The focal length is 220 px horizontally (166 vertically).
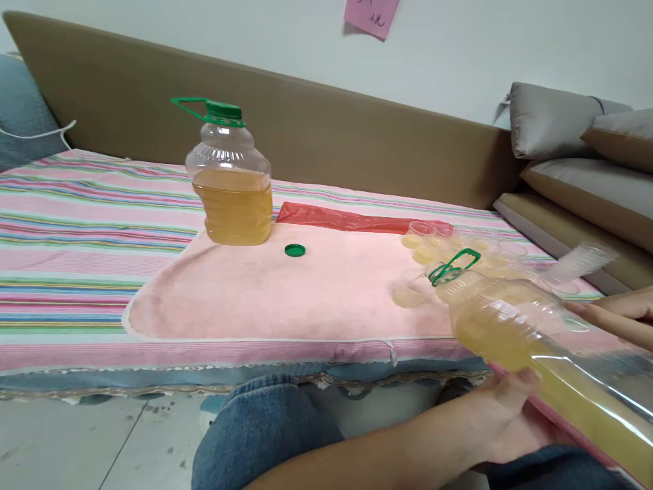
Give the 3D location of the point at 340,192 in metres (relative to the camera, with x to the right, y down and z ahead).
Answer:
(0.051, -0.239, 0.744)

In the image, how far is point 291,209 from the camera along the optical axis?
1.899 feet

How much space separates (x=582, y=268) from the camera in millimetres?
436

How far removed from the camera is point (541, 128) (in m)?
0.560

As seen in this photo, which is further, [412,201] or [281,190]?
[412,201]

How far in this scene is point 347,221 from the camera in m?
0.575

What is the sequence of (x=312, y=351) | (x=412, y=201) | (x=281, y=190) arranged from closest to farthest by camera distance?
(x=312, y=351), (x=281, y=190), (x=412, y=201)

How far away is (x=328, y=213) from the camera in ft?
1.960

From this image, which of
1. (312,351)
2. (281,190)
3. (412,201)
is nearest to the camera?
(312,351)

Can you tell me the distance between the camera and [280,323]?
324 millimetres

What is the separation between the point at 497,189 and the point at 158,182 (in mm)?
1119

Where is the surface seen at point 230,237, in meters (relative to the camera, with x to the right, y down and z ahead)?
(-0.182, -0.021, 0.445)

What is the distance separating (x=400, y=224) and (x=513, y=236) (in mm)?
436

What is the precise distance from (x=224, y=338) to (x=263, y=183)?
309mm

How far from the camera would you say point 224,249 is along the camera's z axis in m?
0.444

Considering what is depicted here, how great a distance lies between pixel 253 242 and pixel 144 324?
22.5cm

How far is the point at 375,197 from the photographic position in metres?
0.786

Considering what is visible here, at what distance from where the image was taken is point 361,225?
0.567 meters

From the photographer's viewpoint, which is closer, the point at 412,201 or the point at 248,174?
the point at 248,174

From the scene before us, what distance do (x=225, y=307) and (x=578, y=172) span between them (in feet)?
3.202

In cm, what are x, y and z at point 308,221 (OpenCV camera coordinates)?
(-4.2, -8.1, 55.9)

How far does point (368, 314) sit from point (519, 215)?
2.540 ft
